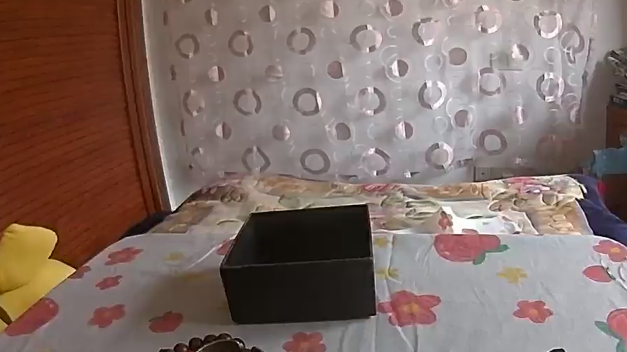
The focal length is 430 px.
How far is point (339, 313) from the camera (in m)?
0.358
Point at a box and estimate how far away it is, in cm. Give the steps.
Position in the image: (292, 270)
Edges: (221, 272), (374, 260)
Size in the image = √((374 − 221)² + (272 − 260)²) = 153 px
Actual size ≈ 12.6 cm
Depth = focal length × actual size / size in the image = 430 × 12.6 / 153 = 35.4 cm
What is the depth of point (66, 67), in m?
0.911
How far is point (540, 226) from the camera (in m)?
1.129
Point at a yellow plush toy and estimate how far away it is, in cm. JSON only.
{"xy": [20, 272], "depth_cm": 59.7}
